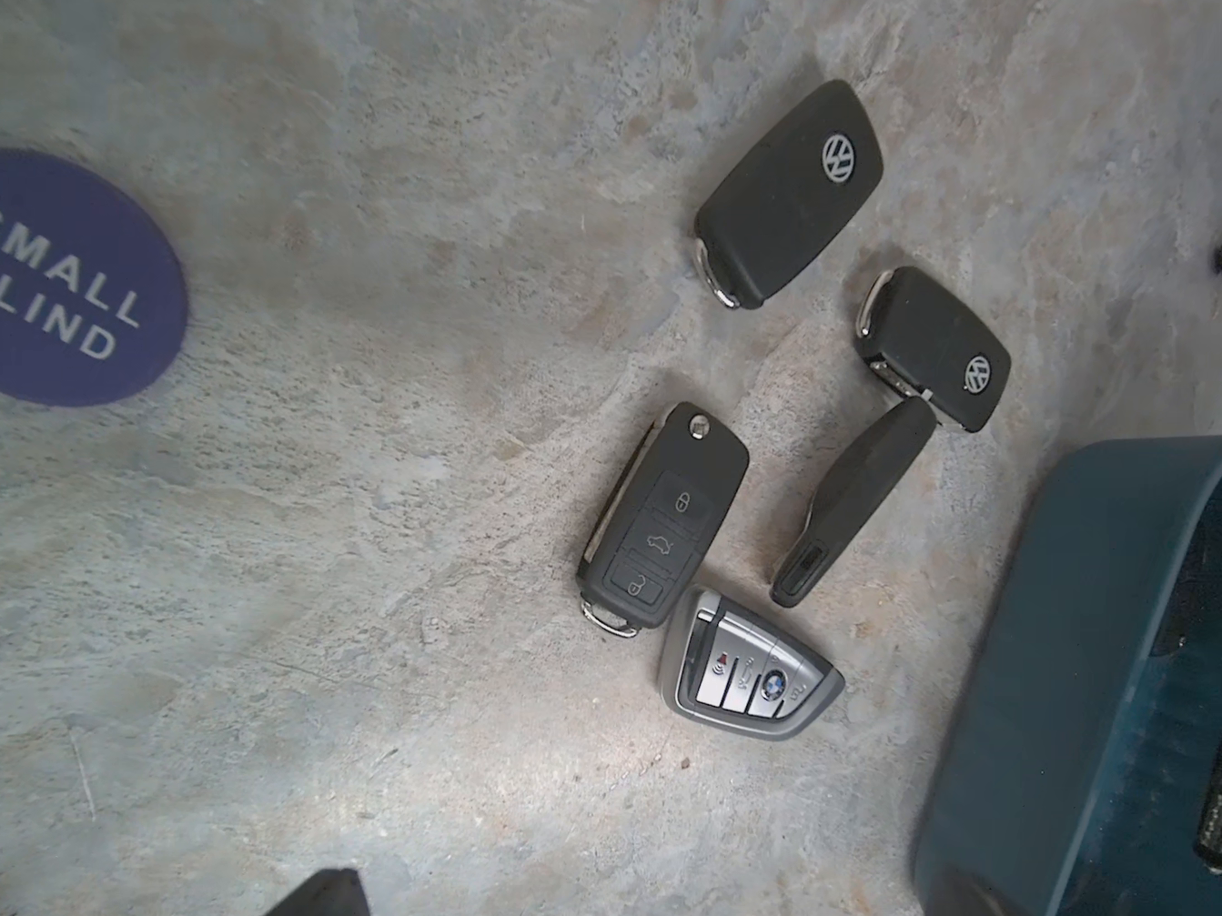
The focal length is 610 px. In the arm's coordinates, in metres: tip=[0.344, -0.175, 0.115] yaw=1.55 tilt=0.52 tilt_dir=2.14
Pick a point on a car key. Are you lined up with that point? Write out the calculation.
Car key: pixel (669, 502)
Going straight down, the gripper lands at: (508, 659)
Error right in the image ≈ 0.045 m
Error up in the image ≈ 0.044 m
Image right, in the arm's axes = (cos(yaw), sin(yaw)) = (cos(1.55), sin(1.55)) = (0.021, 1.000)
Image up, in the arm's axes = (-sin(yaw), cos(yaw)) = (-1.000, 0.021)
Move = error right × image right + error up × image up = 0.045 × (0.021, 1.000) + 0.044 × (-1.000, 0.021) = (-0.043, 0.046) m
Goal = tip + move = (0.344, -0.175) + (-0.043, 0.046) = (0.301, -0.129) m
Length of the move = √((-0.043)² + 0.046²) = 0.063 m
Lined up (within 0.02 m)? 0.063 ≥ 0.02, so no
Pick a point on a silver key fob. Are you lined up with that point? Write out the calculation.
Silver key fob: pixel (748, 680)
Going straight down, the gripper lands at: (508, 659)
Error right in the image ≈ 0.077 m
Error up in the image ≈ -0.014 m
Image right, in the arm's axes = (cos(yaw), sin(yaw)) = (cos(1.55), sin(1.55)) = (0.021, 1.000)
Image up, in the arm's axes = (-sin(yaw), cos(yaw)) = (-1.000, 0.021)
Move = error right × image right + error up × image up = 0.077 × (0.021, 1.000) + (-0.014) × (-1.000, 0.021) = (0.016, 0.077) m
Goal = tip + move = (0.344, -0.175) + (0.016, 0.077) = (0.360, -0.098) m
Length of the move = √(0.016² + 0.077²) = 0.079 m
Lined up (within 0.02 m)? 0.079 ≥ 0.02, so no
